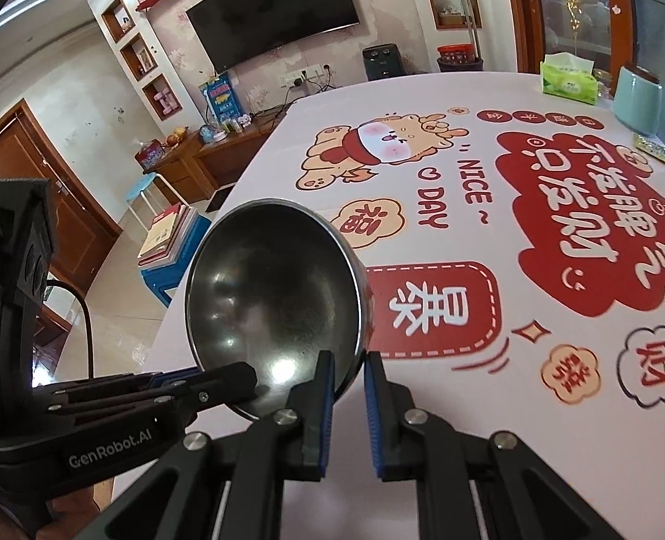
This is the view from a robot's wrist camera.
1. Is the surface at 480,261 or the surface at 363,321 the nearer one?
The surface at 363,321
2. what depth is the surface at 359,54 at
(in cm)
155.0 cm
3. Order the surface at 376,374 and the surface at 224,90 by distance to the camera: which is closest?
The surface at 376,374
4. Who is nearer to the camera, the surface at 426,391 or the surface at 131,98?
The surface at 426,391
